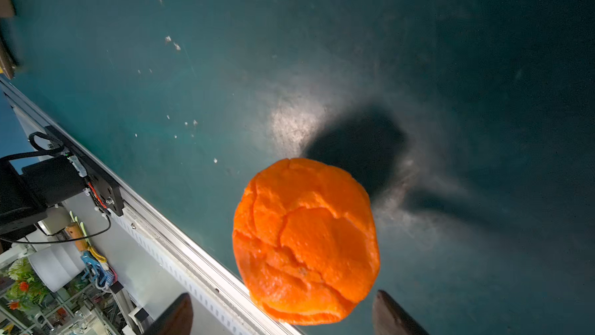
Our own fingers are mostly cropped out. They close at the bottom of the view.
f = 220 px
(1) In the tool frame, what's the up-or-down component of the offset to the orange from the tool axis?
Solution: In end-effector coordinates, the vertical delta from the gripper's pointing axis to the orange is 1.4 in up.
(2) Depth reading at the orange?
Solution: The z-distance from the camera to the orange is 3.2 in.
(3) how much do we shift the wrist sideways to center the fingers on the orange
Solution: The off-center distance of the orange from the gripper centerline is 0.4 in right.
